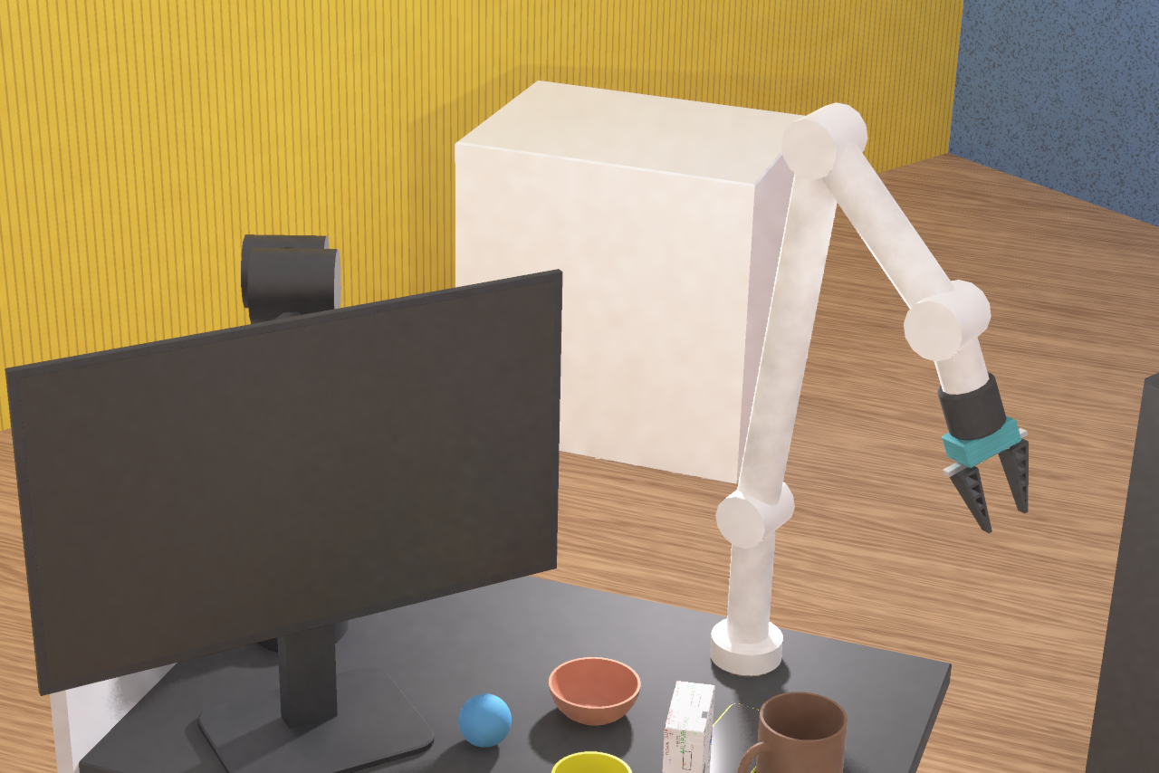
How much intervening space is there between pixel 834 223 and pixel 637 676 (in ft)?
12.023

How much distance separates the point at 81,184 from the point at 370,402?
2562mm

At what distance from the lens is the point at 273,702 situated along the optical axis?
2.309 metres

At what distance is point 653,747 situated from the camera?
2.267 m

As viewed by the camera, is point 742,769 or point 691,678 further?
point 691,678

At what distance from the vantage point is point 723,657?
2.393 m

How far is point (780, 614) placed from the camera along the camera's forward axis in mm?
3986

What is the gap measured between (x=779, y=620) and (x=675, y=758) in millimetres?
1987

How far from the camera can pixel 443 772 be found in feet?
7.275

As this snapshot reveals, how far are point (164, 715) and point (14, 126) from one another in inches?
92.92

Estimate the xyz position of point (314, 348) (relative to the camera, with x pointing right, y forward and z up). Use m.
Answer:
(-0.260, 2.083, 0.037)

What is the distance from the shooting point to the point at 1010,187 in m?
6.131

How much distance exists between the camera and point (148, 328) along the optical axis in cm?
475.1

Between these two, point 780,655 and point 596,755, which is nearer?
point 596,755

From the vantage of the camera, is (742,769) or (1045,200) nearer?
(742,769)

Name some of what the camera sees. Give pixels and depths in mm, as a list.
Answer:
- bowl [594,690]: 2347 mm

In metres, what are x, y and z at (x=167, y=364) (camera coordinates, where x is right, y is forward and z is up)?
(-0.392, 2.014, 0.021)

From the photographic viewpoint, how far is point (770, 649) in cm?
238.5
